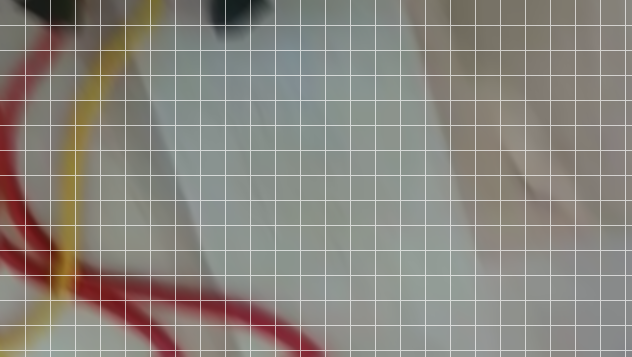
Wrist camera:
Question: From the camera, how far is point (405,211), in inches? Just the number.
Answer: 4.6

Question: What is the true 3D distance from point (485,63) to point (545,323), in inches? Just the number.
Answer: 1.7

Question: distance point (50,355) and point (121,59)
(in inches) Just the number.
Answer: 2.3

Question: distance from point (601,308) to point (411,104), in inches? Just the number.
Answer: 1.8

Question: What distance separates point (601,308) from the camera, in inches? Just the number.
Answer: 4.8

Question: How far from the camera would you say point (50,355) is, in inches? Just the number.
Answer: 5.0

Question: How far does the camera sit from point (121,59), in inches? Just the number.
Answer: 4.4

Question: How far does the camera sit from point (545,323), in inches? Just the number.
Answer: 4.8

